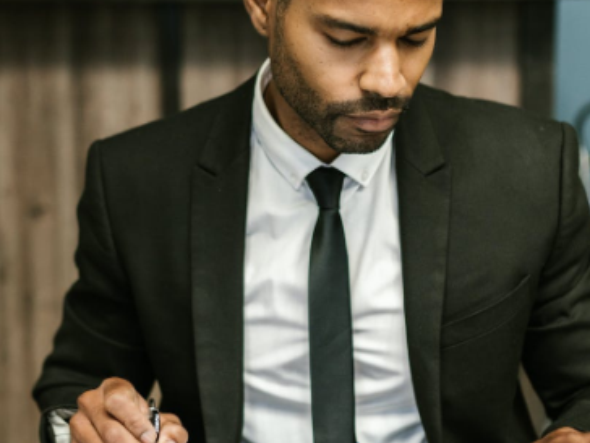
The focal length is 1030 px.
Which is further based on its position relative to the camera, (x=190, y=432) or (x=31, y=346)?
(x=31, y=346)

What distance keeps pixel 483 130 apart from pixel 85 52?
133 centimetres

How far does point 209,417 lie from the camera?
4.42ft

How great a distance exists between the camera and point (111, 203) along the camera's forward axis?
145 centimetres

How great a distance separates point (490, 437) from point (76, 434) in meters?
0.61

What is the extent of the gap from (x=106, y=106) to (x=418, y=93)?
3.95 feet

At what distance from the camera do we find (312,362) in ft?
4.35

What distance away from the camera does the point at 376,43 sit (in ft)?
3.95

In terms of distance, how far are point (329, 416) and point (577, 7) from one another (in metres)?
1.87

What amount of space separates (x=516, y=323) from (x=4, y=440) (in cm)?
172

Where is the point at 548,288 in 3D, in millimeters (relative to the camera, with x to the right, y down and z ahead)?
(343, 90, 1409)

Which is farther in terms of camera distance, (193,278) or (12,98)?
(12,98)

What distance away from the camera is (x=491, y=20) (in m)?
2.43

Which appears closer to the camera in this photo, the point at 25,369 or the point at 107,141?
the point at 107,141

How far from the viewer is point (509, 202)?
1.39m

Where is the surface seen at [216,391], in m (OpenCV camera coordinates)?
(-0.10, 0.22, 1.34)

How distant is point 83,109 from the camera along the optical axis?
2.52 metres

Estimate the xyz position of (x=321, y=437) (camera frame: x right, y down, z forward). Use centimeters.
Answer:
(3, 28, 132)

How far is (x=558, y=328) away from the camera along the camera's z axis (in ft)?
4.56

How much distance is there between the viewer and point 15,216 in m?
2.57

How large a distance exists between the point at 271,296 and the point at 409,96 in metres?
0.35
